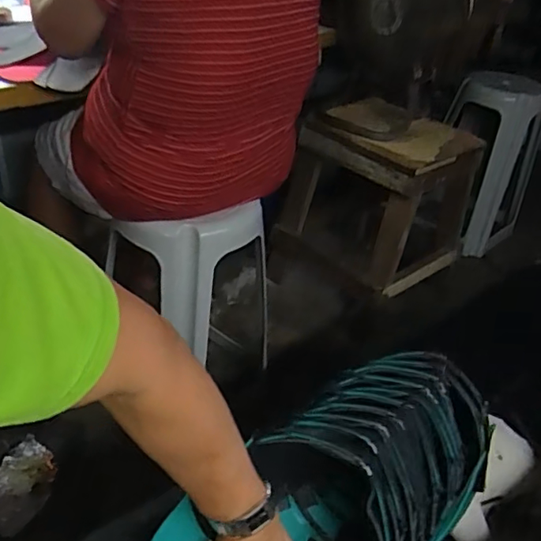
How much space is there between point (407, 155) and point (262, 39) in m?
0.59

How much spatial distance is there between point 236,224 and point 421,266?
0.76 meters

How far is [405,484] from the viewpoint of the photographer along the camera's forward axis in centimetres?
47.2

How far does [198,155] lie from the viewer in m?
0.86

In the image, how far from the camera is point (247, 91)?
85.5 cm

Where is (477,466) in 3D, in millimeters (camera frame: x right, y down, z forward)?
(209, 199, 560)

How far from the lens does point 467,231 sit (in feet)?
6.30

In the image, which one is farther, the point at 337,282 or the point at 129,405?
the point at 337,282

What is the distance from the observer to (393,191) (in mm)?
1331

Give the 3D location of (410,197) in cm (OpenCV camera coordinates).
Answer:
(32.9, -17.1, 132.3)

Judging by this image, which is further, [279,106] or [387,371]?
[279,106]

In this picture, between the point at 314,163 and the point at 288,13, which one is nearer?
the point at 288,13

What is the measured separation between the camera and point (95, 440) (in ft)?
3.83

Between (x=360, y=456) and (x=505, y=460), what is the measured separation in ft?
0.89

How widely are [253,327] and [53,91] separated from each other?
87.4 centimetres

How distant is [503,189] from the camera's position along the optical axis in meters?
1.90

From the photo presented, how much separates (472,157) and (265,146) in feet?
2.10

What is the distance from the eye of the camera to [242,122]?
87.8cm

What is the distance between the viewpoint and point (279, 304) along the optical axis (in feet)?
5.96

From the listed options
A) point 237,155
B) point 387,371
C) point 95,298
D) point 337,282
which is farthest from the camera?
point 337,282

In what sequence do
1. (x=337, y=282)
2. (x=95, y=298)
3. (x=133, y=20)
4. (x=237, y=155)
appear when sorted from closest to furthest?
1. (x=95, y=298)
2. (x=133, y=20)
3. (x=237, y=155)
4. (x=337, y=282)

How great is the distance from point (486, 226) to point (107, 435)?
144.9 centimetres

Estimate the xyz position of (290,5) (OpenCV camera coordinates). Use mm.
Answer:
(29, -404, 852)
